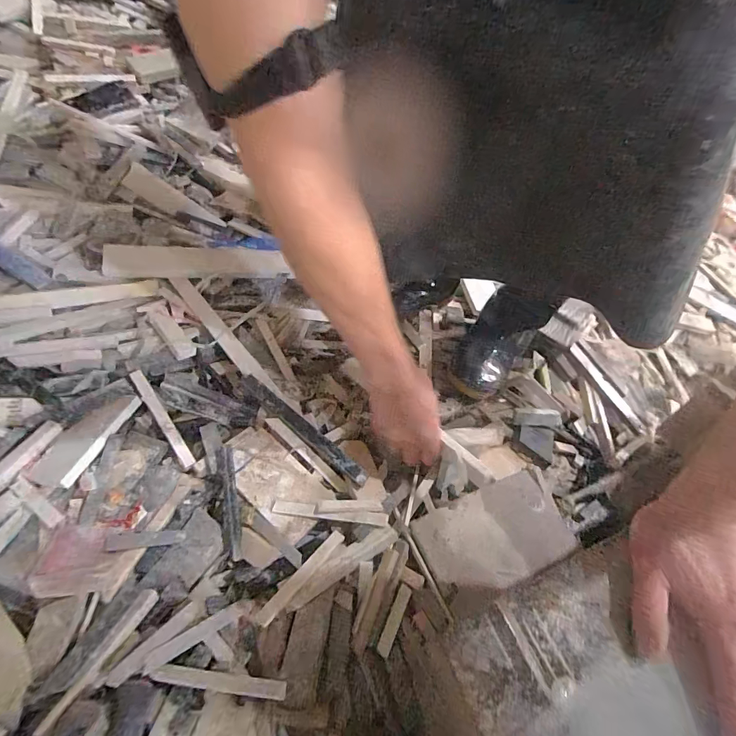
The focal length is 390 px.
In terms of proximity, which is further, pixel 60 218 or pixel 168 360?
pixel 60 218

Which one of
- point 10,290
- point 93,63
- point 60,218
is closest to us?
point 10,290

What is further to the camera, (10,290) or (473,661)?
(10,290)

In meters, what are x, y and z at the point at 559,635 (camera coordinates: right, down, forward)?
(0.134, 0.187, 0.274)

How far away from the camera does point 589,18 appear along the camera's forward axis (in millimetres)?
322

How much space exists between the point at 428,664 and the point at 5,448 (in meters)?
0.494

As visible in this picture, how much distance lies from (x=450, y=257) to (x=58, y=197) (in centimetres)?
60.9

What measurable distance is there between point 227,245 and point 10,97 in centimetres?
43.3

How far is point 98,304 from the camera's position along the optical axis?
21.19 inches

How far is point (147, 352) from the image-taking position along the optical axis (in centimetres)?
52.4

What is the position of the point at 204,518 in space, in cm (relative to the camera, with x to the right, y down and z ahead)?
(-18.1, 16.7, 43.3)

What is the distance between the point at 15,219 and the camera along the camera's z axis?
568 millimetres

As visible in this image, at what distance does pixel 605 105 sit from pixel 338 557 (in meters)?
0.501

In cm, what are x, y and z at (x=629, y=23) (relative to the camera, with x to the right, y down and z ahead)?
(20.5, -27.0, 30.7)

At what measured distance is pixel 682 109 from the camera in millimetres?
299

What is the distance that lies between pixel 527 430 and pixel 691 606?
0.381 meters

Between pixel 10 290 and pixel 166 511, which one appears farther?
pixel 10 290

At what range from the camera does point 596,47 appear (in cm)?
32.7

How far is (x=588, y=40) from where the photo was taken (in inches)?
12.94

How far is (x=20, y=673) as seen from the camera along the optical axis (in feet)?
1.062

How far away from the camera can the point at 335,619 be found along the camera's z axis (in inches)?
15.77

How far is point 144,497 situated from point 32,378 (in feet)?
0.693

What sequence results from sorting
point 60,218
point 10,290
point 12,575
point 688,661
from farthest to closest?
1. point 60,218
2. point 10,290
3. point 12,575
4. point 688,661
